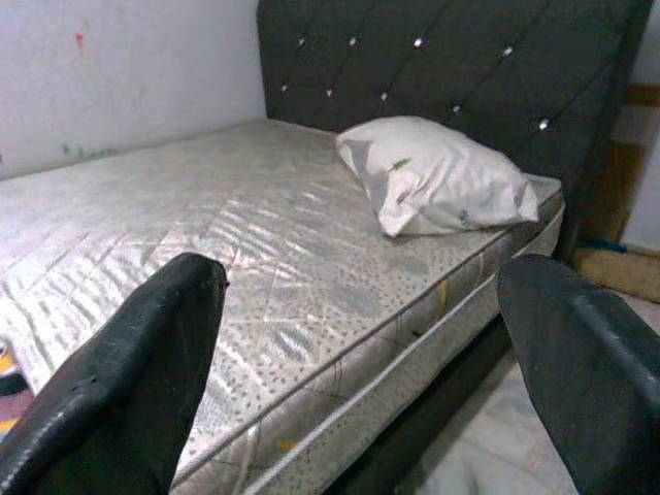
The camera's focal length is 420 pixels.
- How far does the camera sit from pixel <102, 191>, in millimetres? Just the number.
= 1233
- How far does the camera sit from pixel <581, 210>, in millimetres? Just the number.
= 1238
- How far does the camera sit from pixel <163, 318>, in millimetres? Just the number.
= 72
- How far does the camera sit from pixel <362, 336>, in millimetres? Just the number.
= 650
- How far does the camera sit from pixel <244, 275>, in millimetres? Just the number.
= 806
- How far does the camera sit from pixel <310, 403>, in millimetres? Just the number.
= 569
